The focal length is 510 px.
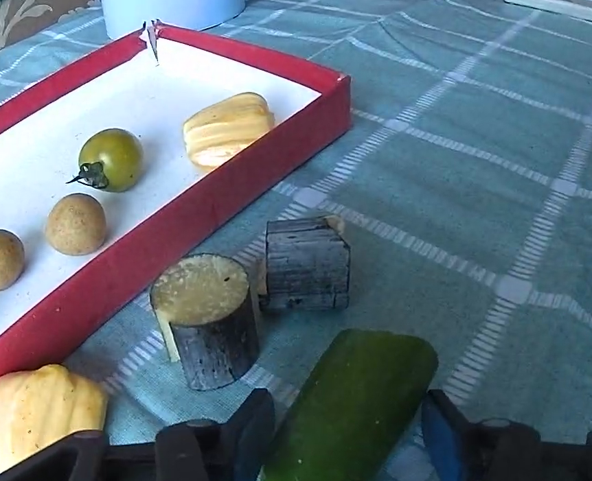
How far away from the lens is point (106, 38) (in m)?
0.479

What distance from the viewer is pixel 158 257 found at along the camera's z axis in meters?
0.207

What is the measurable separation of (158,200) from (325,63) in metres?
0.185

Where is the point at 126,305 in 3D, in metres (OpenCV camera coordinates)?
(-0.071, 0.026, 0.205)

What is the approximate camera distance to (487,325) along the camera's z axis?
0.186m

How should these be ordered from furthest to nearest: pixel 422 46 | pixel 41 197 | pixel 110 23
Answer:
1. pixel 110 23
2. pixel 422 46
3. pixel 41 197

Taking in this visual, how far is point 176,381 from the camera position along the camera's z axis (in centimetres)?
17.8

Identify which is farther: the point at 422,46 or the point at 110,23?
the point at 110,23

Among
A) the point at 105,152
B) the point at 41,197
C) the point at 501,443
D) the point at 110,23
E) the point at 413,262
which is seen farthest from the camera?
the point at 110,23

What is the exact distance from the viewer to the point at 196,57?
1.129 feet

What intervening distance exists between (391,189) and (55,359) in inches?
6.81

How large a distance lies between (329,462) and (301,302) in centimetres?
6.9

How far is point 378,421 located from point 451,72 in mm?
294

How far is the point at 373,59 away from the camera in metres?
0.372

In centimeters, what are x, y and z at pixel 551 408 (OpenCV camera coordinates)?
(8.8, 5.8, 15.4)

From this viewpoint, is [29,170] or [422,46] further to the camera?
[422,46]

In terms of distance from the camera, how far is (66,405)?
15.0 cm

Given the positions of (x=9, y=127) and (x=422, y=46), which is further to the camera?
(x=422, y=46)

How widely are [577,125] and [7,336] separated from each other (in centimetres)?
33.5

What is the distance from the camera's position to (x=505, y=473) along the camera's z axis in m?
0.074

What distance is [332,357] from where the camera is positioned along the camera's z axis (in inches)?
5.92

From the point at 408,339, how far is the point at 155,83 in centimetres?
28.1

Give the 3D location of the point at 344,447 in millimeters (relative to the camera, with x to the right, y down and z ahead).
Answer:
(12, 55, 130)
